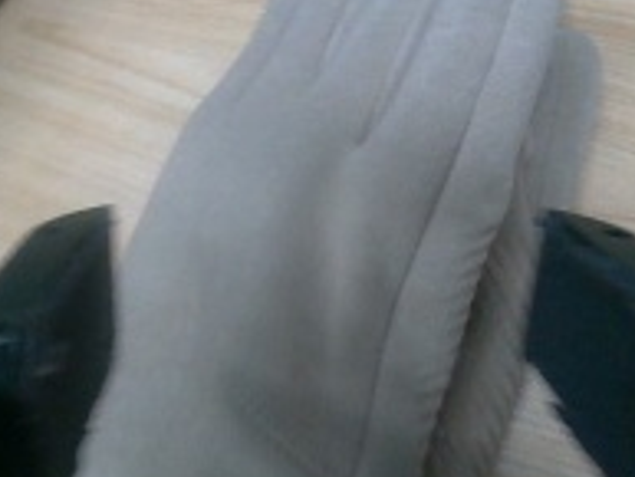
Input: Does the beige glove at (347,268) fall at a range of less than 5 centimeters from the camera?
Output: No
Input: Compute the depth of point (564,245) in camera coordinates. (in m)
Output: 0.09 meters
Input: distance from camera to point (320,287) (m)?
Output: 0.12 meters
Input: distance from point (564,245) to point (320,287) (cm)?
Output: 4 centimeters
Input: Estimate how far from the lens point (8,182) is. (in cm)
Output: 20 centimeters
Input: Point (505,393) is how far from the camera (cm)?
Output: 15 centimeters
